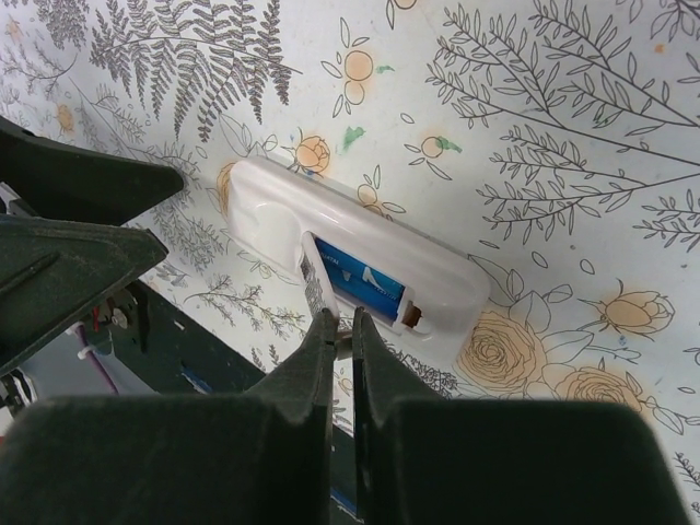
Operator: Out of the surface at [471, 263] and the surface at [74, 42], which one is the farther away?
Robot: The surface at [74, 42].
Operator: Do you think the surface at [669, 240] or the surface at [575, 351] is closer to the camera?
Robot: The surface at [669, 240].
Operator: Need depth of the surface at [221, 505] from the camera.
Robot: About 36mm.
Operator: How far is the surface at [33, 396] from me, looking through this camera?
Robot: About 680mm.
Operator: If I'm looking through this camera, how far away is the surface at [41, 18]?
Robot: About 271mm.
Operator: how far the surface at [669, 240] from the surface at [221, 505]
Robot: About 147mm.
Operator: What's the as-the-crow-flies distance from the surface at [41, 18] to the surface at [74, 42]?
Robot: About 37mm.
